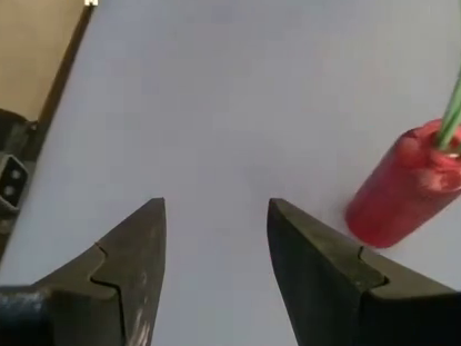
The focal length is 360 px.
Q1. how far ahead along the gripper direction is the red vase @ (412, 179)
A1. about 0.113 meters

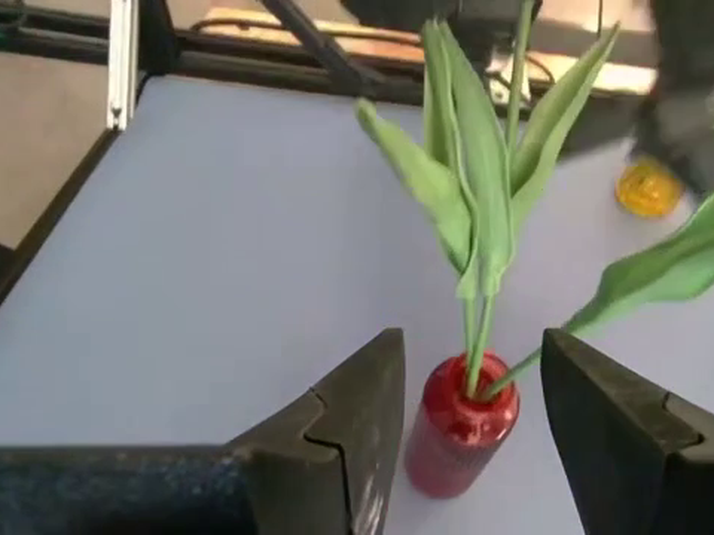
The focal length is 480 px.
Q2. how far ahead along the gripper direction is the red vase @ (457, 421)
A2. about 0.096 meters

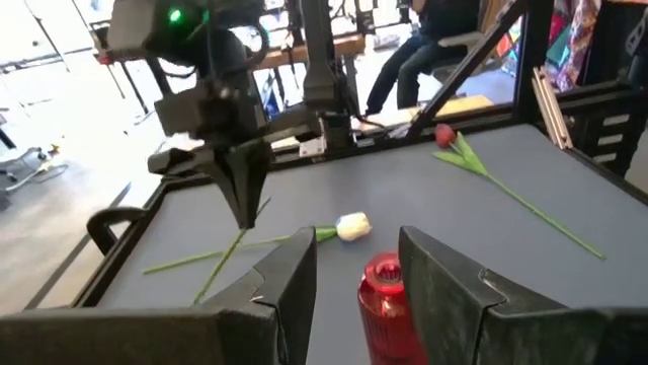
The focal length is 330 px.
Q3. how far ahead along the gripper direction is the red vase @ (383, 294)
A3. about 0.087 meters

